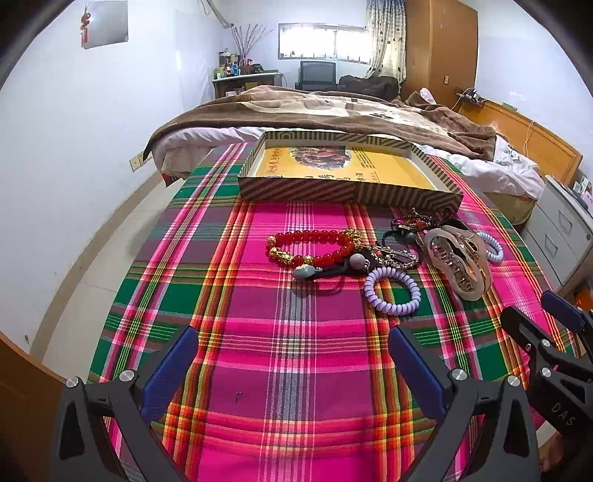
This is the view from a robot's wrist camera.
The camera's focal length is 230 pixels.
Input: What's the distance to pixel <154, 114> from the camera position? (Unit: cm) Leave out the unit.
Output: 122
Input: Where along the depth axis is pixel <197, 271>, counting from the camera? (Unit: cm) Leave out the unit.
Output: 21
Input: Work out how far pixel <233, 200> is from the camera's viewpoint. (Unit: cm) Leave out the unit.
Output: 29
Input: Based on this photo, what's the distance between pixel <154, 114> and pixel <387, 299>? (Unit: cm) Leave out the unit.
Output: 190
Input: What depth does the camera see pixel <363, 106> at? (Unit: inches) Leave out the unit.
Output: 46
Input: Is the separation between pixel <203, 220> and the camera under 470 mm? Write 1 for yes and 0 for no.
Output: 1
